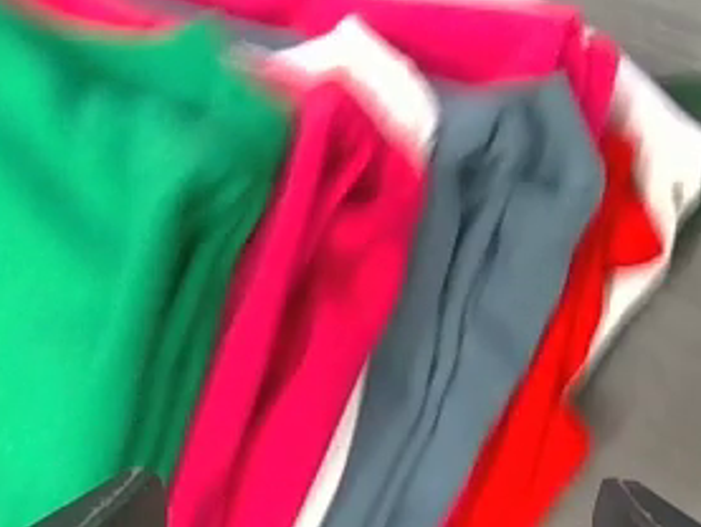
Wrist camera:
Under 6 inches from the camera, the surface at (46, 523)?
Yes.
What's the 3D distance the surface at (590, 477) to the surface at (365, 160), in inches?
5.4 inches.
depth of the surface at (221, 279)
(Unit: inches)
8.8 inches.
